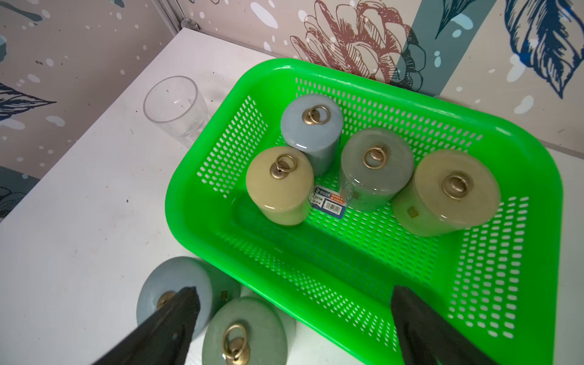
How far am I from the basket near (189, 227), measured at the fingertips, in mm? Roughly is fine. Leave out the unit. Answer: 168
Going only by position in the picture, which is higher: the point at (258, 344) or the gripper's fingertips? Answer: the gripper's fingertips
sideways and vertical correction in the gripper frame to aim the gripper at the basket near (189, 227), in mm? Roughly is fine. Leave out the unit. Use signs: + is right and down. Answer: -112, 52
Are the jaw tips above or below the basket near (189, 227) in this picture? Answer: below
